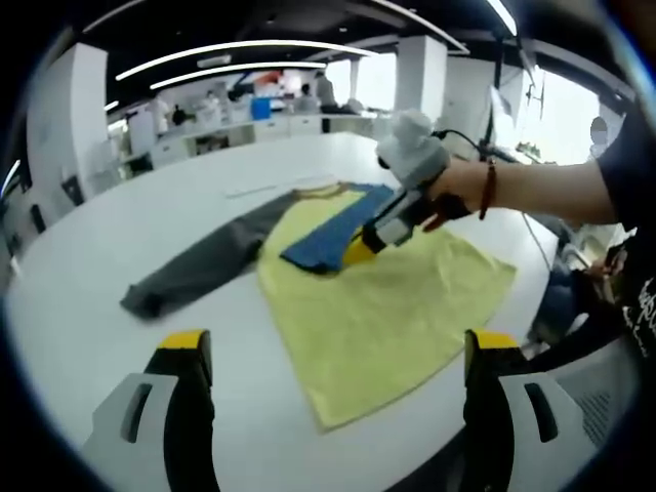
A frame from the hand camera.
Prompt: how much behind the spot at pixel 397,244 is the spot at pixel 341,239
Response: about 9.1 cm

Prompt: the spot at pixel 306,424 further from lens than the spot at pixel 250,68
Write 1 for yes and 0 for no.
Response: 0

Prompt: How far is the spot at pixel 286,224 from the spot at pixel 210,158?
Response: about 68.3 cm

